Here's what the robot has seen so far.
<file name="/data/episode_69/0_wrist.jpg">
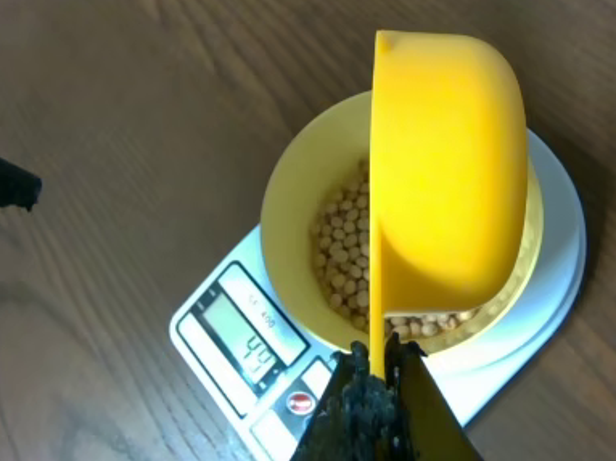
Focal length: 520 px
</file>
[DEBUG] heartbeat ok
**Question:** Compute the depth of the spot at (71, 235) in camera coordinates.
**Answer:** approx. 375 millimeters

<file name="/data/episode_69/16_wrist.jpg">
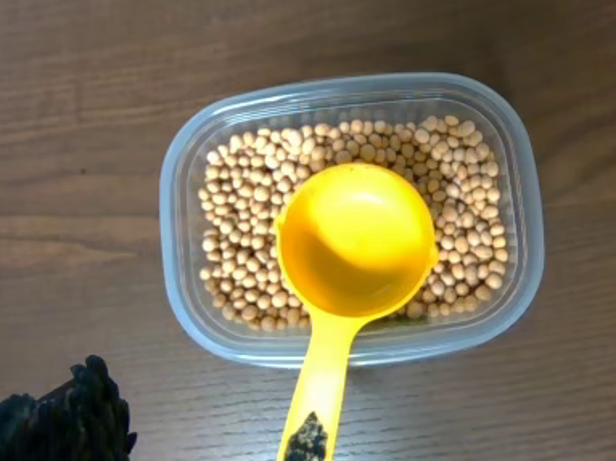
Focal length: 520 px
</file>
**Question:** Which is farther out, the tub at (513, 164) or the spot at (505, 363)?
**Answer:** the spot at (505, 363)

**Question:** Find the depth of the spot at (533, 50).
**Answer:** approx. 279 millimeters

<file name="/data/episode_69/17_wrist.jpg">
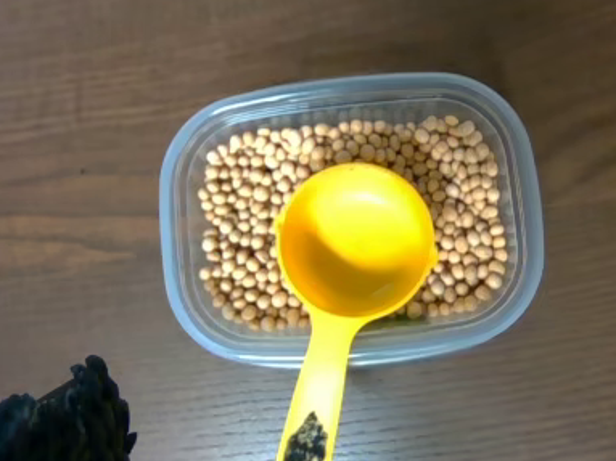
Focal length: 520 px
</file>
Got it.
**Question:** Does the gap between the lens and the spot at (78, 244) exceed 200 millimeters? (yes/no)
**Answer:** yes

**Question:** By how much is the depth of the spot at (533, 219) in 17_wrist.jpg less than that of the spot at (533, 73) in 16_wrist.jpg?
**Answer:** 73 millimeters

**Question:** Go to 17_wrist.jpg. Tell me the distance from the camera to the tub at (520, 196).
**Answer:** approx. 207 millimeters

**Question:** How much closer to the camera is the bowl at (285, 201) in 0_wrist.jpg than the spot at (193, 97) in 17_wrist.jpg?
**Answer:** 65 millimeters

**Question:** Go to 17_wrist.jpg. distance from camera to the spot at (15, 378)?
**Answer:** approx. 322 millimeters

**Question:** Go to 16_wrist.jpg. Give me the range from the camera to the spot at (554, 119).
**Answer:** approx. 275 millimeters

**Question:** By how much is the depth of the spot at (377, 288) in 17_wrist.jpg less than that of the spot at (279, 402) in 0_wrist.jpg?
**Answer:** 60 millimeters

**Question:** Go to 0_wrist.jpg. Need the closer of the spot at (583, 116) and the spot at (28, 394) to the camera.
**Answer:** the spot at (583, 116)

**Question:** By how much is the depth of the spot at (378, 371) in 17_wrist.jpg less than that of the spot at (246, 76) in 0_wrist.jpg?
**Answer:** 78 millimeters

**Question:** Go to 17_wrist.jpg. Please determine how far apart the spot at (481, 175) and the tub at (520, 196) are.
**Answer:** approx. 26 millimeters

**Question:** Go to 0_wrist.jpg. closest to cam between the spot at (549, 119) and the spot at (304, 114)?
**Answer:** the spot at (549, 119)

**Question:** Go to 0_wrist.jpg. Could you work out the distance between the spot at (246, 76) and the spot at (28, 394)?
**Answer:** approx. 250 millimeters

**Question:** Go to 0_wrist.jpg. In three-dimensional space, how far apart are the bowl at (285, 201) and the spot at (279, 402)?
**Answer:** approx. 108 millimeters

